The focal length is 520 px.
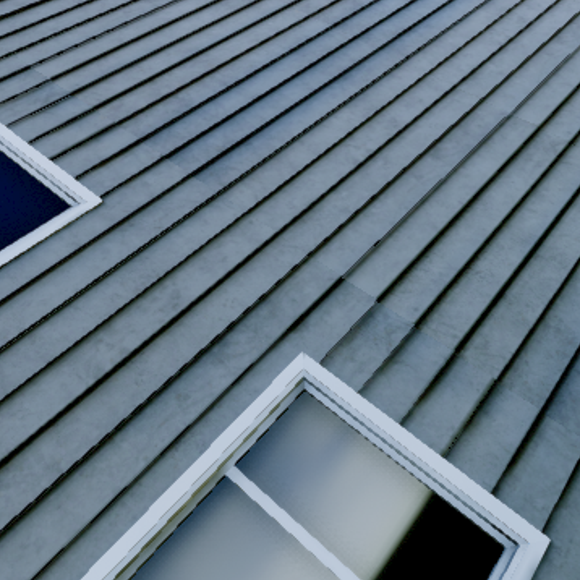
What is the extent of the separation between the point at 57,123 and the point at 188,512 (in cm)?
278

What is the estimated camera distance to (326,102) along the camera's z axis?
12.5 feet

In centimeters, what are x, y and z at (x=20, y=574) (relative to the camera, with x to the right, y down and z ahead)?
(-102, 110, 220)

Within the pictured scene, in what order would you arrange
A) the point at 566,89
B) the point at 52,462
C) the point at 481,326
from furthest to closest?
the point at 566,89
the point at 481,326
the point at 52,462

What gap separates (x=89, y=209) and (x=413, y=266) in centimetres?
196

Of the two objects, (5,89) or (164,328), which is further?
(5,89)

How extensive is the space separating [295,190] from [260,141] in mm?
527

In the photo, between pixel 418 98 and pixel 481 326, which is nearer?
pixel 481 326

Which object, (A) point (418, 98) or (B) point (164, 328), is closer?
(B) point (164, 328)

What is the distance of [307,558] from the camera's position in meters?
2.18

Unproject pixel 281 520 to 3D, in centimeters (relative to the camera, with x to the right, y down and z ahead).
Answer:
(-2, 98, 225)

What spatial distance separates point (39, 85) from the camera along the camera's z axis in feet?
13.3

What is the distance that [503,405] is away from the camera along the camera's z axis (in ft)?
7.95

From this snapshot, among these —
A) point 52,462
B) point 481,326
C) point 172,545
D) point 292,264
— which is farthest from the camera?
point 292,264

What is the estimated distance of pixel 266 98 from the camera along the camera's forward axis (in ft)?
12.7

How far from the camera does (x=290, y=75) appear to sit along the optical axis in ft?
13.2

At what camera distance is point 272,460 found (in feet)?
7.95

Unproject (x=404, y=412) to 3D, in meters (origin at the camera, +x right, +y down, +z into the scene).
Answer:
(0.56, 0.59, 2.44)

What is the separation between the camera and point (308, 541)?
219 cm

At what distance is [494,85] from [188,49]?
2.45 m

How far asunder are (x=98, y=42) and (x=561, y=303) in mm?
3982

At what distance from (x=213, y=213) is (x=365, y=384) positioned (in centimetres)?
143

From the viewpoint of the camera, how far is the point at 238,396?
2.56 meters
